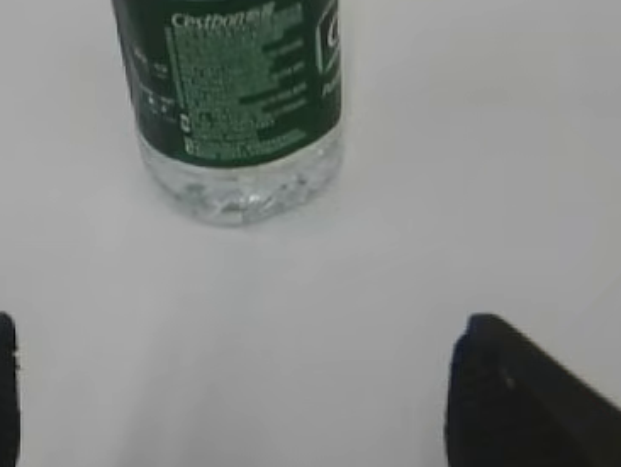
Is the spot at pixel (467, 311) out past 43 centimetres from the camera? no
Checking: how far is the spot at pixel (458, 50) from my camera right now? Roughly 29.3 centimetres.
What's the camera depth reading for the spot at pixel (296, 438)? It's 19.8 centimetres away.
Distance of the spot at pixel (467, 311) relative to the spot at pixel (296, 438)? Roughly 5.6 centimetres.
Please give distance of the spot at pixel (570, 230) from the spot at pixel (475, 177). Straight line: 3.1 centimetres.
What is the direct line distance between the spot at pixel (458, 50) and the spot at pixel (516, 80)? Approximately 2.4 centimetres.
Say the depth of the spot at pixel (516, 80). About 28.1 centimetres.
